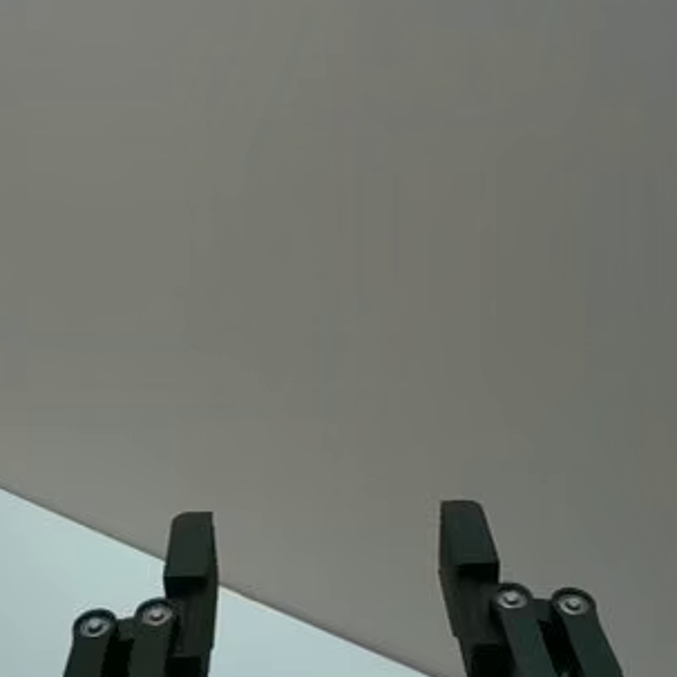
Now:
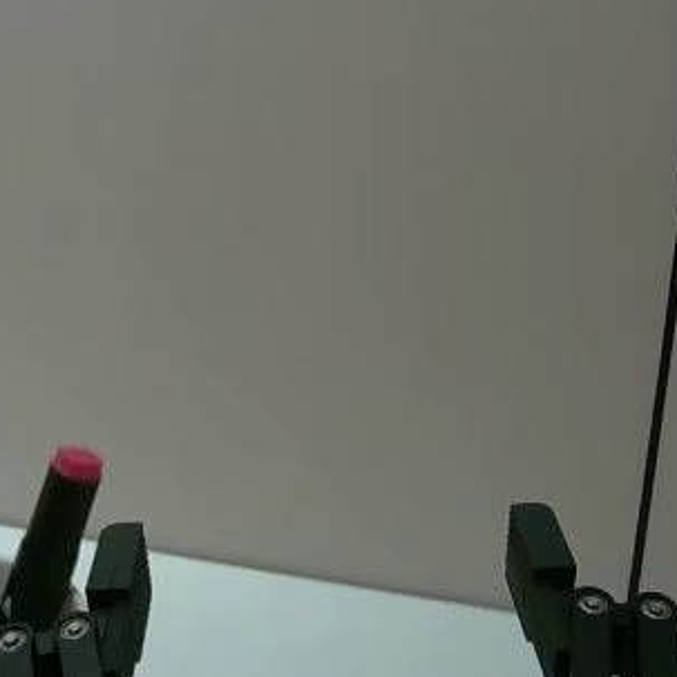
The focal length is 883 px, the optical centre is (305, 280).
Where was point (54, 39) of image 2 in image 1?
[501, 142]
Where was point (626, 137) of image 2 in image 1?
out of view
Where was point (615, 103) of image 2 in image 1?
out of view
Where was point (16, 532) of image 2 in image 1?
[414, 671]
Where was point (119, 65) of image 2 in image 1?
[579, 173]
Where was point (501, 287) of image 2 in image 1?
out of view
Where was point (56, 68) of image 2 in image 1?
[501, 174]
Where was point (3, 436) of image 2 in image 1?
[408, 566]
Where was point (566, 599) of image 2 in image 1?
on the gripper
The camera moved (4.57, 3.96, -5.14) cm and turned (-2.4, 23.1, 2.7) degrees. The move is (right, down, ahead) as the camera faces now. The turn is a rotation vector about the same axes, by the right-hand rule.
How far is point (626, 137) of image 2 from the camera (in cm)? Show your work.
Match in image 1: out of view, so can't triangulate
Depth by eye ≈ 33.3 cm
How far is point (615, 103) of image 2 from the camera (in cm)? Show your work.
Match in image 1: out of view, so can't triangulate
Depth by eye ≈ 33.1 cm
